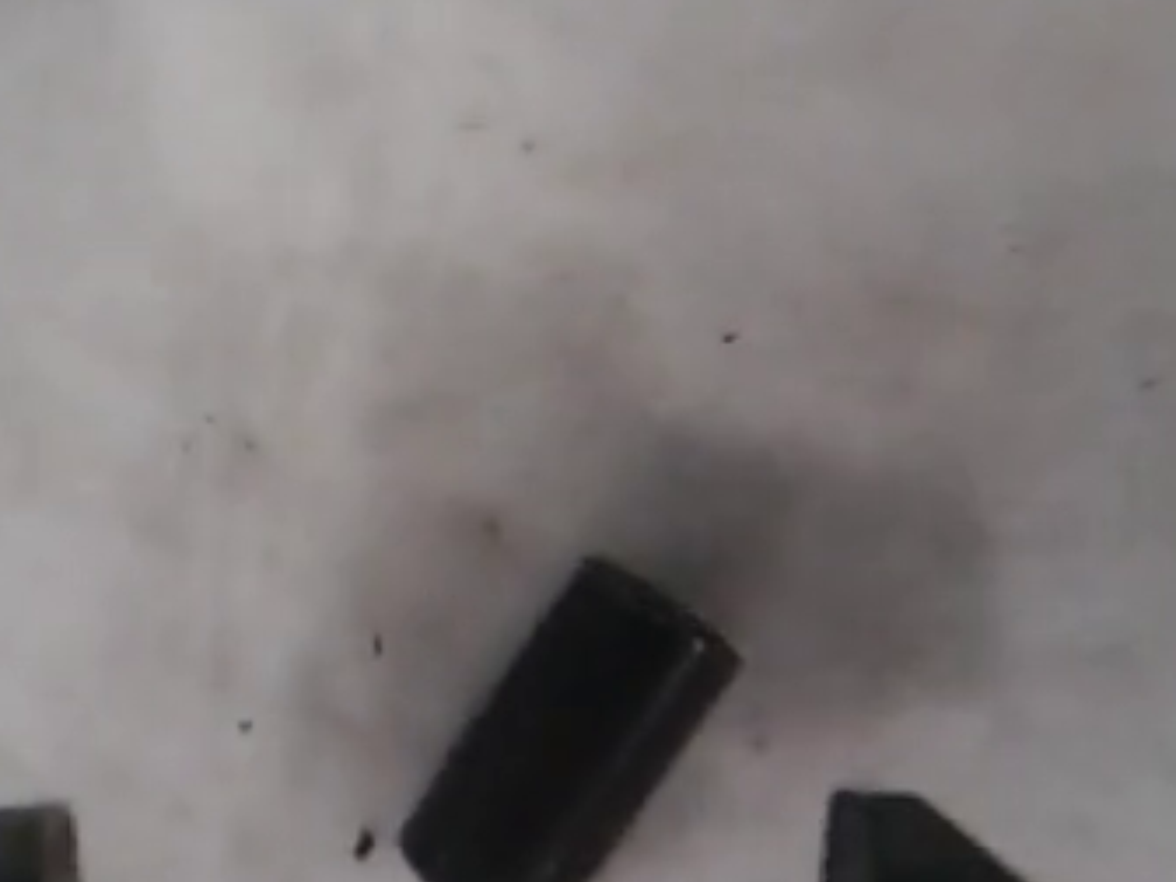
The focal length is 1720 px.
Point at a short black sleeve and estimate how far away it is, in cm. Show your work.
Pixel: (572, 747)
Endpoints: (488, 701), (643, 809)
Apparent span = sqrt((643 - 488)^2 + (809 - 701)^2) = 189 px
Real span ≈ 1.7 cm
Depth = focal length * real span / apparent span = 1720 * 1.7 / 189 = 15.5 cm
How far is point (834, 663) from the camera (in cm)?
16.3
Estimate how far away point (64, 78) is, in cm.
16.9
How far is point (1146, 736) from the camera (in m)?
0.160
